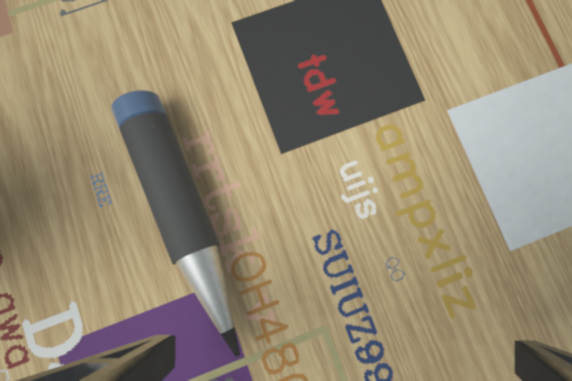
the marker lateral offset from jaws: left 0.05 m
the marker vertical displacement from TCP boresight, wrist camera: up 0.04 m
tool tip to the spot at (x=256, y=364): 0.04 m
